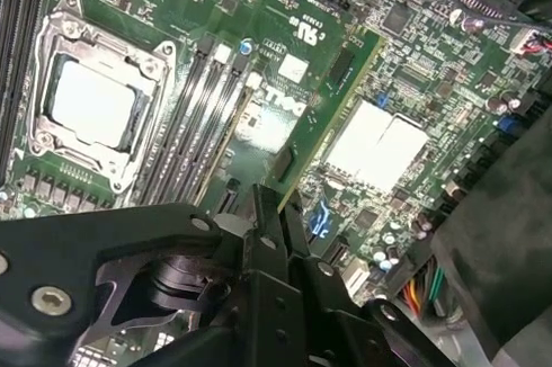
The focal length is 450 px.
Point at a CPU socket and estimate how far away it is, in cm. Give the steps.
Location: (100, 89)
Edge pixels: (35, 64), (159, 123)
Apparent span = sqrt((159 - 35)^2 + (123 - 64)^2) = 137 px
Physical span: about 7.7 cm
Distance = focal length * physical span / apparent span = 450 * 7.7 / 137 = 25.3 cm
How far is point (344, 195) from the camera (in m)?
0.283
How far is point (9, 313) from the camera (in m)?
0.065
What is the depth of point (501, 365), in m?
0.186
